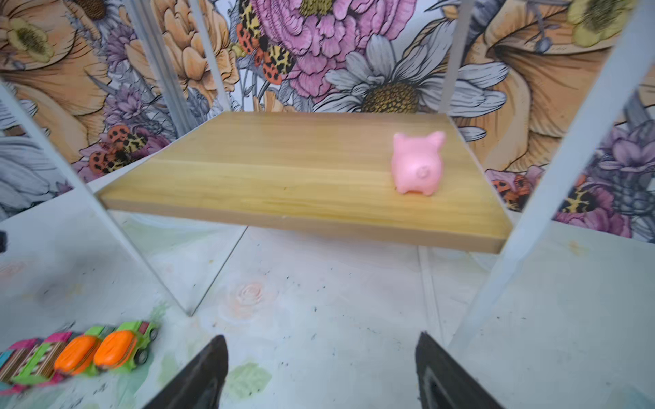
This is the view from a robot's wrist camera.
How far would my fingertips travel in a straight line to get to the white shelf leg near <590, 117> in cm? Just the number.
12.2
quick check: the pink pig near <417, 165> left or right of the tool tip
right
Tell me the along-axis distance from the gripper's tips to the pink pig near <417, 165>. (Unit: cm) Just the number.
7.2
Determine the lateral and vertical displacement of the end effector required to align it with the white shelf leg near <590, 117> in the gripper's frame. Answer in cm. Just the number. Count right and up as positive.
8.9, 8.1
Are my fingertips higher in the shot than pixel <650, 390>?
yes
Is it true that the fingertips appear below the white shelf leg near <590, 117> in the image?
yes
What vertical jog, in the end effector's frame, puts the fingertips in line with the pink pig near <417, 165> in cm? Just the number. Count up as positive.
5.1
